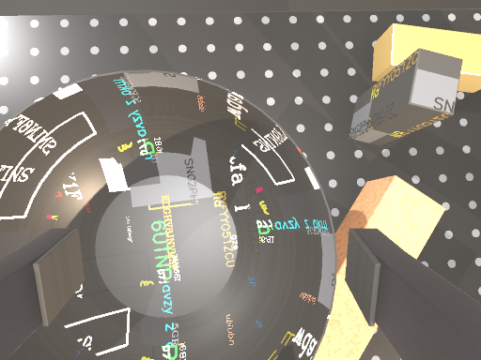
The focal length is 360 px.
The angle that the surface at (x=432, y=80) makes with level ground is 0 degrees.
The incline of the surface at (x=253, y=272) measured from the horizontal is 41 degrees.
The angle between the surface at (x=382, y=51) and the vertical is 0 degrees.
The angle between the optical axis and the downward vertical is 7 degrees.
